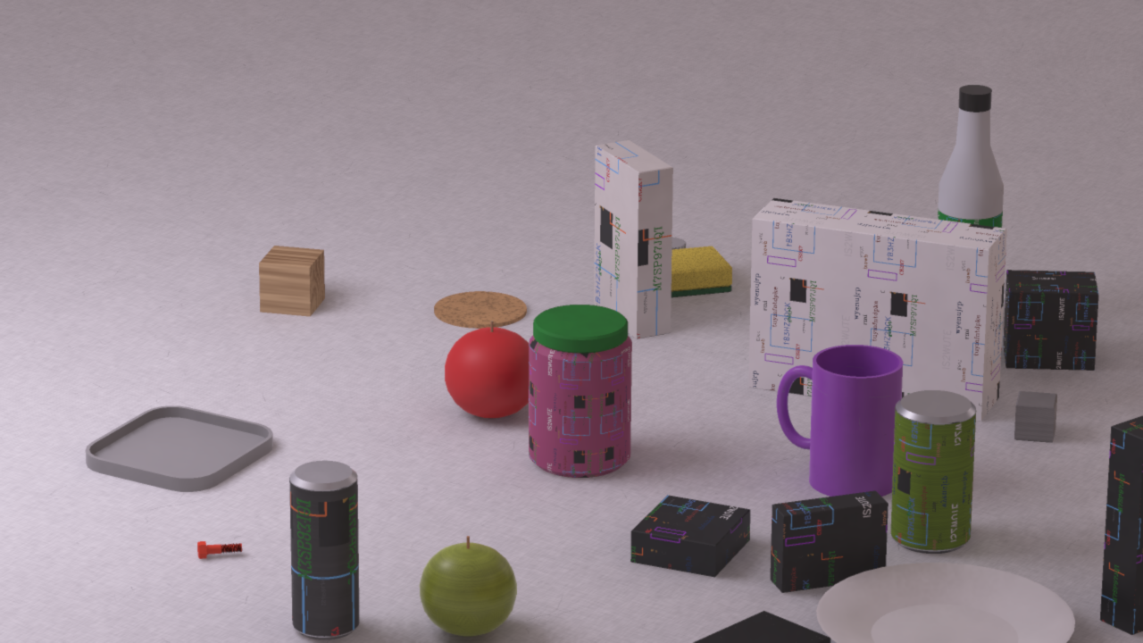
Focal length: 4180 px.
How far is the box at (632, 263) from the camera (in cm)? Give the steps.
Actual size ≈ 17.9 cm
Endpoints: (632, 336), (634, 144)
Size in the image = √((634 − 632)² + (336 − 144)²) = 192 px
Distance = focal length × actual size ÷ size in the image = 4180 × 17.9 ÷ 192 = 389.7 cm
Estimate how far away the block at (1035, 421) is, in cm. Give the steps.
Actual size ≈ 4.2 cm
Endpoints: (1034, 440), (1037, 392)
Size in the image = √((1037 − 1034)² + (440 − 392)²) = 48 px
Distance = focal length × actual size ÷ size in the image = 4180 × 4.2 ÷ 48 = 365.8 cm
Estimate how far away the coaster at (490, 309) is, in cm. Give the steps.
Actual size ≈ 8.7 cm
Endpoints: (434, 309), (526, 309)
Size in the image = 526 − 434 = 92 px
Distance = focal length × actual size ÷ size in the image = 4180 × 8.7 ÷ 92 = 395.3 cm
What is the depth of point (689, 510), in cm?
345.3
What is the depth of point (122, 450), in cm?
362.8
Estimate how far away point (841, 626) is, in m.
3.282
